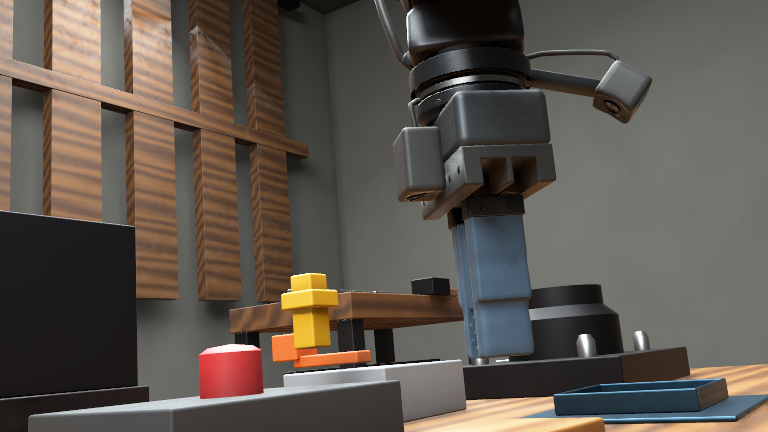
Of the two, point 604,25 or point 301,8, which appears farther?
point 301,8

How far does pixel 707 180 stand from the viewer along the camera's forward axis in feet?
8.899

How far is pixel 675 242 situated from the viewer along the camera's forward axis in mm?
2753

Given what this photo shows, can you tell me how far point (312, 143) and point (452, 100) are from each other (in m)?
3.289

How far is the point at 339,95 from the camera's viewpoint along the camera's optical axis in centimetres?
378.7

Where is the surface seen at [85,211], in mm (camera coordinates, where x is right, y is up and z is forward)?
(-973, 15, 2391)

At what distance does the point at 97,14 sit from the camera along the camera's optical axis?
8.423 feet

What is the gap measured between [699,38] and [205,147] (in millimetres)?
1943

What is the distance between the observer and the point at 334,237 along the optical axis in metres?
3.636

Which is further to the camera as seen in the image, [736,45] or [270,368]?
[270,368]

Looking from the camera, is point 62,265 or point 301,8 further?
point 301,8

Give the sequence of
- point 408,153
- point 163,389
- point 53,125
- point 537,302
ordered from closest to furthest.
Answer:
point 408,153 < point 537,302 < point 53,125 < point 163,389

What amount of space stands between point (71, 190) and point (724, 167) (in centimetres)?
227.7

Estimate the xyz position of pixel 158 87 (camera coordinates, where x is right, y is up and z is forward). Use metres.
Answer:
(-0.841, 0.479, 2.735)

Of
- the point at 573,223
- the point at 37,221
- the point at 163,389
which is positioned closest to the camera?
the point at 37,221

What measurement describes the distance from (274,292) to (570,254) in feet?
4.023

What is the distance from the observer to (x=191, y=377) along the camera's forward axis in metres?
2.766

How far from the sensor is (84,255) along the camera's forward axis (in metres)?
0.738

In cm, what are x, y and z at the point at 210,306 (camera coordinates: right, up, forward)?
(-68.7, -35.8, 290.4)

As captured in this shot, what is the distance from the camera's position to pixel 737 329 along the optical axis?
2599 millimetres

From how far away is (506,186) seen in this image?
1.230 ft

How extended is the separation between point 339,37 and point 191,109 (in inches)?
43.79

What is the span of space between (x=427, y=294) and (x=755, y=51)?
79.77 inches
